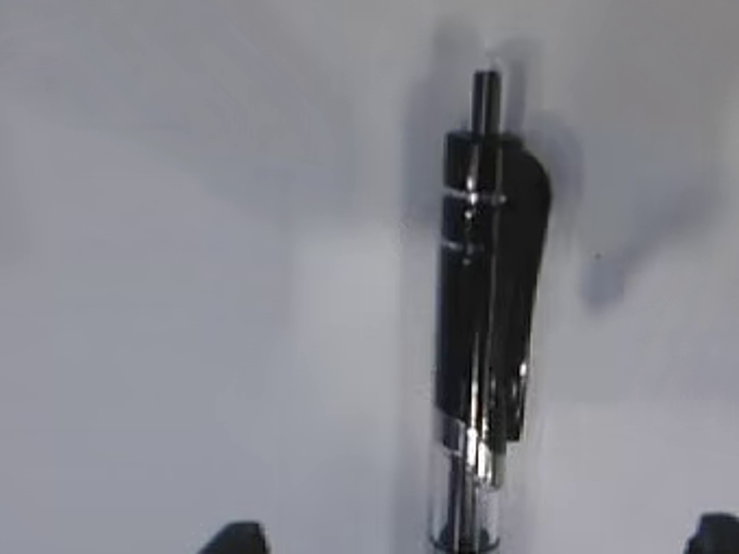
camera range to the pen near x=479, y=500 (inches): 6.5
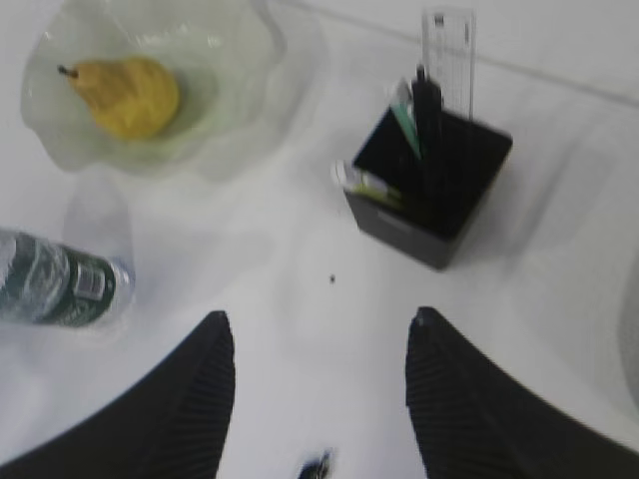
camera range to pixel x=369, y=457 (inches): 13.2
